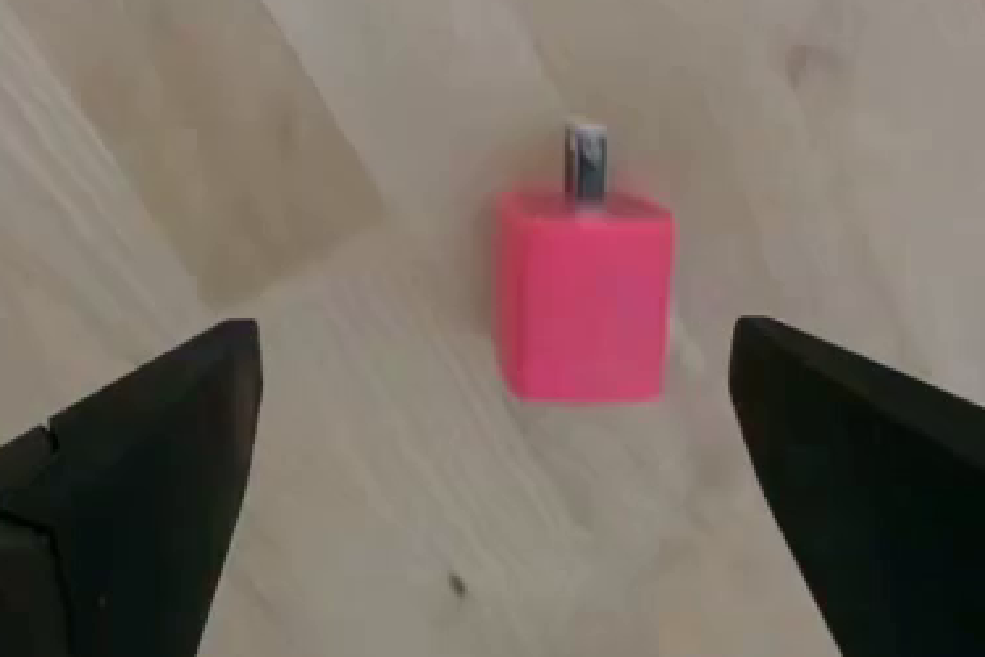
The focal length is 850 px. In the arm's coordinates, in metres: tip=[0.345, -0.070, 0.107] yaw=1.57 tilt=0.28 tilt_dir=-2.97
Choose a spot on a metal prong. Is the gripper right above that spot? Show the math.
Metal prong: at (584, 135)
Where the gripper would land: (475, 252)
Gap right in the image ≈ 0.022 m
Gap up in the image ≈ 0.028 m
Image right, in the arm's axes = (cos(yaw), sin(yaw)) = (cos(1.57), sin(1.57)) = (0.001, 1.000)
Image up, in the arm's axes = (-sin(yaw), cos(yaw)) = (-1.000, 0.001)
Move = gap right × image right + gap up × image up = 0.022 × (0.001, 1.000) + 0.028 × (-1.000, 0.001) = (-0.028, 0.022) m
New position = tip + move = (0.345, -0.070) + (-0.028, 0.022) = (0.317, -0.048) m
Distance to move = √((-0.028)² + 0.022²) = 0.036 m
Lined up (within 0.02 m)? 0.036 ≥ 0.02, so no
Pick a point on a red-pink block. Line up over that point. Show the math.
Red-pink block: at (584, 256)
Where the gripper would land: (475, 252)
Gap right in the image ≈ 0.020 m
Gap up in the image ≈ 0.004 m
Image right, in the arm's axes = (cos(yaw), sin(yaw)) = (cos(1.57), sin(1.57)) = (0.001, 1.000)
Image up, in the arm's axes = (-sin(yaw), cos(yaw)) = (-1.000, 0.001)
Move = gap right × image right + gap up × image up = 0.020 × (0.001, 1.000) + 0.004 × (-1.000, 0.001) = (-0.004, 0.020) m
New position = tip + move = (0.345, -0.070) + (-0.004, 0.020) = (0.341, -0.050) m
Distance to move = √((-0.004)² + 0.020²) = 0.02040 m
Lined up to begin with (within 0.02 m)? 0.02040 ≥ 0.02, so no
